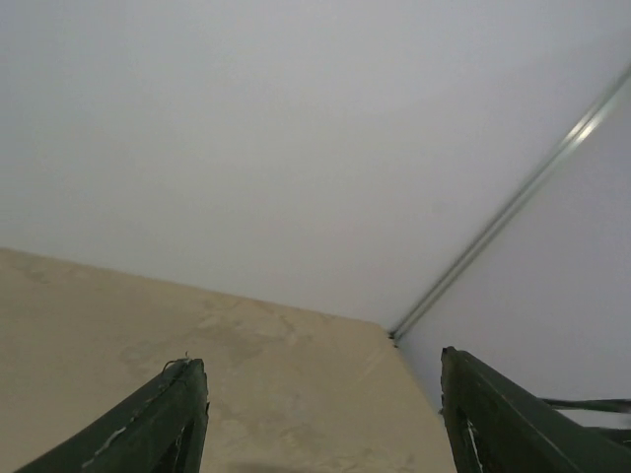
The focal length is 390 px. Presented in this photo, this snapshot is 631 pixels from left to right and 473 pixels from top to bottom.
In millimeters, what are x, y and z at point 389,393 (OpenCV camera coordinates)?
(155, 332, 816)

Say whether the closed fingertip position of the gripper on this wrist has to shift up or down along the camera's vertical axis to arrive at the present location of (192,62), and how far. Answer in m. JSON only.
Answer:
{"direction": "up", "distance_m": 0.261}

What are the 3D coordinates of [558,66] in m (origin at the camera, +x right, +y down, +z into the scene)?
(0.457, -0.324, 0.721)

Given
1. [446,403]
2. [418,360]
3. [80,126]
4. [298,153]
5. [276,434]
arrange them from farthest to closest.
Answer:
[418,360], [298,153], [276,434], [80,126], [446,403]

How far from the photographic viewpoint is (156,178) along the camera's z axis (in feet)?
1.899

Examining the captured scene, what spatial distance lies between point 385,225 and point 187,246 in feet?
1.303

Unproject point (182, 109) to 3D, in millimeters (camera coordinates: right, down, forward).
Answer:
(-185, -177, 530)

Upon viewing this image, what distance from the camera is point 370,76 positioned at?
59.7 cm

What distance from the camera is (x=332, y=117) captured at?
616mm

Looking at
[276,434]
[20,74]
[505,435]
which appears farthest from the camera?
[276,434]

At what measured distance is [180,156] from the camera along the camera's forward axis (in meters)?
0.570

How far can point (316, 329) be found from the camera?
85.3 centimetres

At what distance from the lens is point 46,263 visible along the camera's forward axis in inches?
22.98

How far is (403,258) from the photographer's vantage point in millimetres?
906

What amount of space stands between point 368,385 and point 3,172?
71.3 centimetres

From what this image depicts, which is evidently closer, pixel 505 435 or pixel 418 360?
pixel 505 435

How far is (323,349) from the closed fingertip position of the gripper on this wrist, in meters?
0.742

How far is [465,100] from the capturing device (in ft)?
2.265

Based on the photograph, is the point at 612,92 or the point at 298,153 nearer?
the point at 298,153

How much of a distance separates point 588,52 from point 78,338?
39.20 inches

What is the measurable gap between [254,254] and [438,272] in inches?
19.74

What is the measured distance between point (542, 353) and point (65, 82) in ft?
3.069

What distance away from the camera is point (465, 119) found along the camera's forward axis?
2.355ft

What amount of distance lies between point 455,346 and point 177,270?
66.7 centimetres

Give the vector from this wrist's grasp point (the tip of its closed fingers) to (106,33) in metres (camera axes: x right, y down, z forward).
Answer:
(-0.247, -0.274, 0.350)

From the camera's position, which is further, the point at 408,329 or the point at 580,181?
the point at 408,329

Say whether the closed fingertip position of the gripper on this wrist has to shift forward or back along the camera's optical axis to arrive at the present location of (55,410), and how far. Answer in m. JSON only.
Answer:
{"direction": "forward", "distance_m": 0.336}
